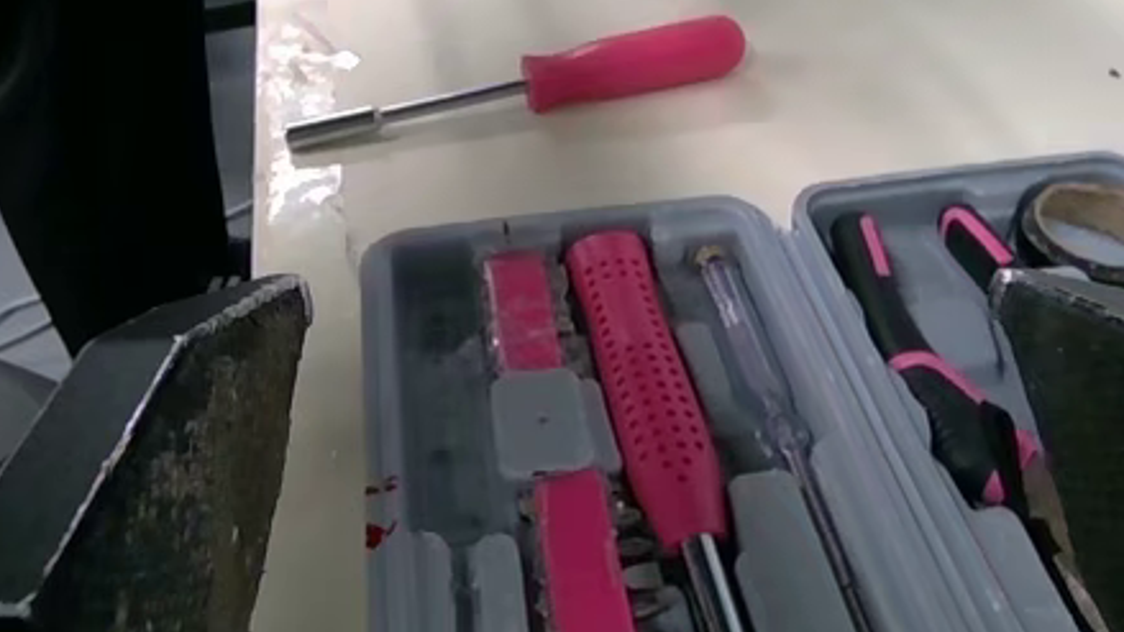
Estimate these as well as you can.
breadth of the pink perforated grip at (672,464)	21 mm
the thin screwdriver at (690,52) observed depth	370 mm
distance from camera to the pink perforated grip at (672,464)	232 mm
